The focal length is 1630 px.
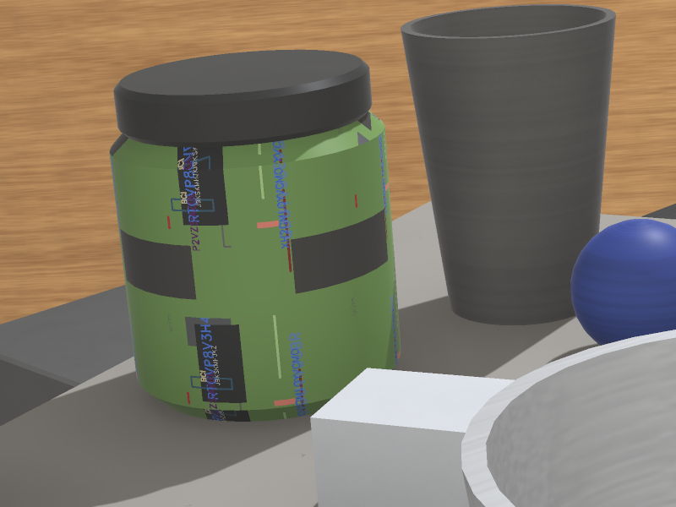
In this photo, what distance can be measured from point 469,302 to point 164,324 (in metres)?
0.120

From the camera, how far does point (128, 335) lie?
6.099ft

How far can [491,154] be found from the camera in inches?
20.49

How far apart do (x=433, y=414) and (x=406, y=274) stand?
0.216 meters

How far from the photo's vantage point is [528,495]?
212mm

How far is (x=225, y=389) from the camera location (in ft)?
1.543

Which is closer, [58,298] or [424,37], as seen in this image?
[424,37]

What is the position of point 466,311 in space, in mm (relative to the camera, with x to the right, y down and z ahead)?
(44, 20, 550)

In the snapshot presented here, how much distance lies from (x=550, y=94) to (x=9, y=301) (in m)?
2.452

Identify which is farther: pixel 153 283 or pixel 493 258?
pixel 493 258

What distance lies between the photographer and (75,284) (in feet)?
9.367

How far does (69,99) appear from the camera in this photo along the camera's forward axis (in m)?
2.761

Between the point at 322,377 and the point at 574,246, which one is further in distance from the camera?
the point at 574,246

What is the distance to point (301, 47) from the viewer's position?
2.705 m

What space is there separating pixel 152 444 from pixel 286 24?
2.271 metres

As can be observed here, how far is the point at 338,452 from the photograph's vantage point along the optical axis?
1.305 ft

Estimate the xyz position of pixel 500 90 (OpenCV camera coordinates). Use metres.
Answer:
(0.051, -0.051, 0.511)
